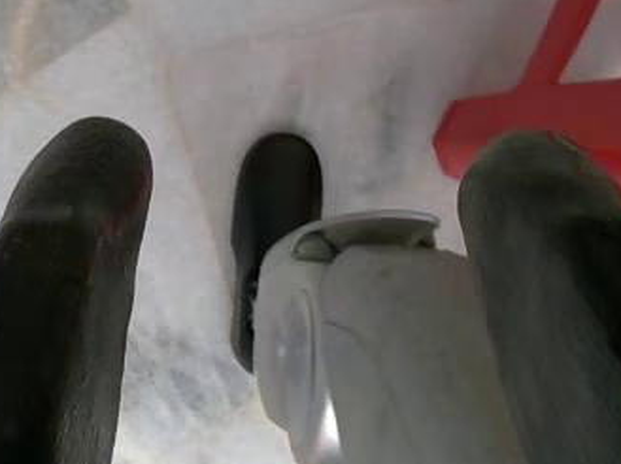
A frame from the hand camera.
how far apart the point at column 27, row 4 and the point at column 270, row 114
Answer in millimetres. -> 217 millimetres
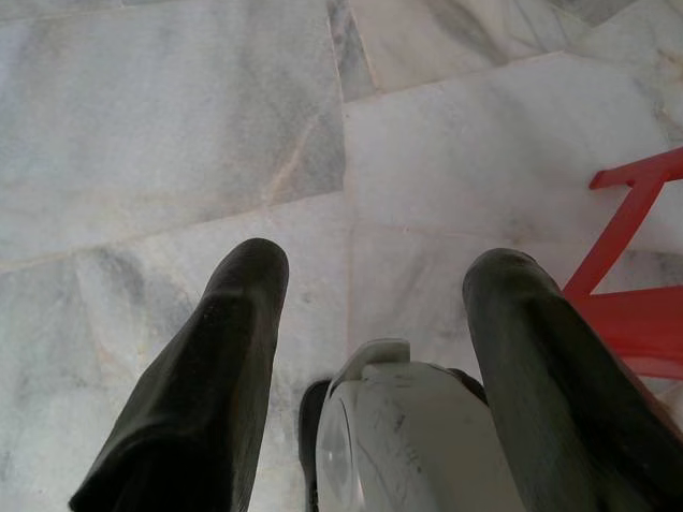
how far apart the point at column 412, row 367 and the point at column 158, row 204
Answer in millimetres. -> 458 millimetres
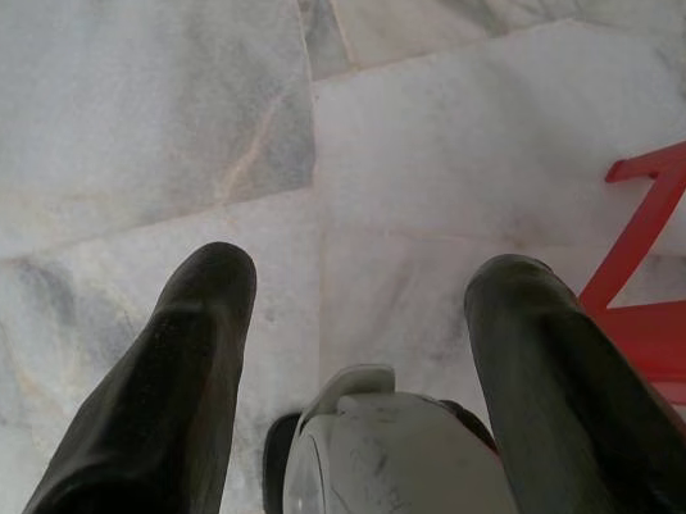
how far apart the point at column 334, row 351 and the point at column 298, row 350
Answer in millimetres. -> 40 millimetres
